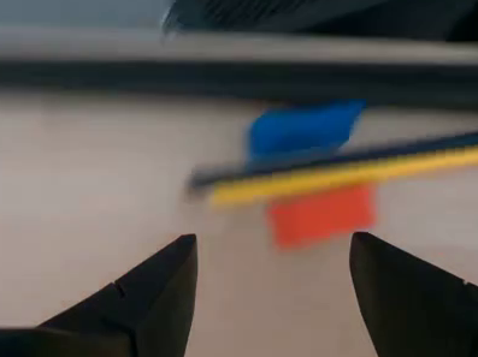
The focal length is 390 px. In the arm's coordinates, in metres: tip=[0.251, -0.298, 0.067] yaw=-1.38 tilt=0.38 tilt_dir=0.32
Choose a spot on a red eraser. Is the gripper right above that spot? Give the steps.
Red eraser: pixel (323, 218)
Going straight down, the gripper lands at: (265, 223)
Gap right in the image ~ 0.027 m
Gap up in the image ~ 0.003 m
Image right, in the arm's axes = (cos(yaw), sin(yaw)) = (cos(-1.38), sin(-1.38)) = (0.190, -0.982)
Image up, in the arm's axes = (-sin(yaw), cos(yaw)) = (0.982, 0.190)
Move = gap right * image right + gap up * image up = 0.027 * (0.190, -0.982) + 0.003 * (0.982, 0.190) = (0.008, -0.026) m
New position = tip + move = (0.251, -0.298) + (0.008, -0.026) = (0.259, -0.324) m
Length of the move = sqrt(0.008**2 + (-0.026)**2) = 0.027 m
Lined up (within 0.02 m)? 0.027 >= 0.02, so no
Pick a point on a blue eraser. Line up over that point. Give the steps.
Blue eraser: pixel (304, 126)
Going straight down, the gripper lands at: (265, 223)
Gap right in the image ~ 0.017 m
Gap up in the image ~ 0.044 m
Image right, in the arm's axes = (cos(yaw), sin(yaw)) = (cos(-1.38), sin(-1.38)) = (0.190, -0.982)
Image up, in the arm's axes = (-sin(yaw), cos(yaw)) = (0.982, 0.190)
Move = gap right * image right + gap up * image up = 0.017 * (0.190, -0.982) + 0.044 * (0.982, 0.190) = (0.046, -0.008) m
New position = tip + move = (0.251, -0.298) + (0.046, -0.008) = (0.297, -0.306) m
Length of the move = sqrt(0.046**2 + (-0.008)**2) = 0.047 m
Lined up already (within 0.02 m)? 0.047 >= 0.02, so no
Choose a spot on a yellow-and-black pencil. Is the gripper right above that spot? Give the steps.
Yellow-and-black pencil: pixel (377, 170)
Going straight down, the gripper lands at: (265, 223)
Gap right in the image ~ 0.051 m
Gap up in the image ~ 0.025 m
Image right, in the arm's axes = (cos(yaw), sin(yaw)) = (cos(-1.38), sin(-1.38)) = (0.190, -0.982)
Image up, in the arm's axes = (-sin(yaw), cos(yaw)) = (0.982, 0.190)
Move = gap right * image right + gap up * image up = 0.051 * (0.190, -0.982) + 0.025 * (0.982, 0.190) = (0.034, -0.045) m
New position = tip + move = (0.251, -0.298) + (0.034, -0.045) = (0.285, -0.343) m
Length of the move = sqrt(0.034**2 + (-0.045)**2) = 0.056 m
Lined up (within 0.02 m)? 0.056 >= 0.02, so no
